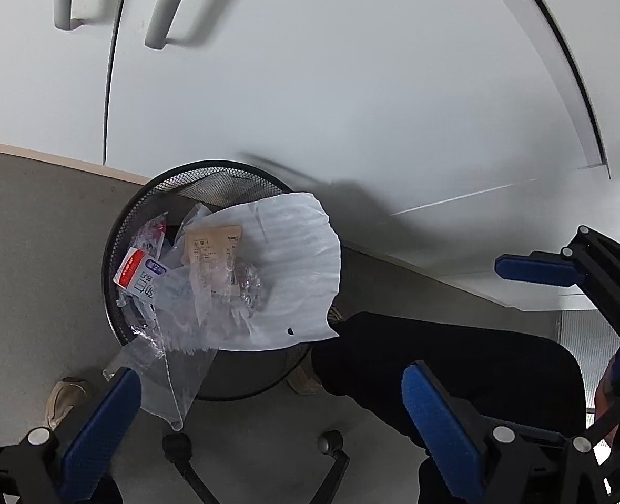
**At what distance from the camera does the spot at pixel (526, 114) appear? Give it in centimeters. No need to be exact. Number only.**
16

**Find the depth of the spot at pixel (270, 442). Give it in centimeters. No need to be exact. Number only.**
56

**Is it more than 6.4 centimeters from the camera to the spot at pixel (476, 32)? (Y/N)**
Y.

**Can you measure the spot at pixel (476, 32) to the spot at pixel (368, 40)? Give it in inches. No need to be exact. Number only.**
2

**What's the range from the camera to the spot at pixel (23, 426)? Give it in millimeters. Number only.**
318

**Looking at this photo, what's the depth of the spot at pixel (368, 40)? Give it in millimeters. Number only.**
149

